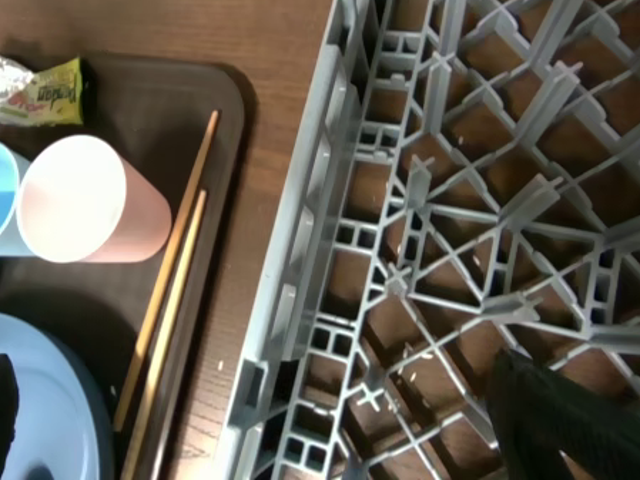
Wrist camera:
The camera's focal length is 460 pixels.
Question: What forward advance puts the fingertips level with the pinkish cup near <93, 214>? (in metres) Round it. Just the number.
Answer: 0.18

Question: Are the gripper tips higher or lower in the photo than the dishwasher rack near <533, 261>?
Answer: lower

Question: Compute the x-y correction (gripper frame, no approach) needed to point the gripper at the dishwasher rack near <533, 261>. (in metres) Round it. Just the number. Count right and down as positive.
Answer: 0.16, 0.06

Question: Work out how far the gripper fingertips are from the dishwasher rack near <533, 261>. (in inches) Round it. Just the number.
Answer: 9

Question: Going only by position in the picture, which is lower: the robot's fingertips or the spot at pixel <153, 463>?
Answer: the spot at pixel <153, 463>

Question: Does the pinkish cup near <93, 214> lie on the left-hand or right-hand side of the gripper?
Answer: left

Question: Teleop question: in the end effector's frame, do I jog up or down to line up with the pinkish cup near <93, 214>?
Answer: down

